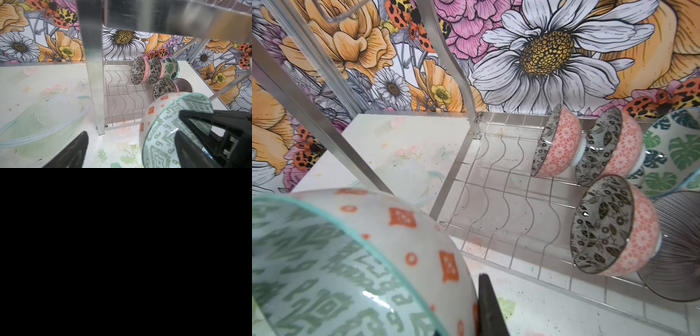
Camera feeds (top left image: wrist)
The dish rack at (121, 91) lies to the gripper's left.
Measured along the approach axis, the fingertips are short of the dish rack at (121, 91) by 28 cm.
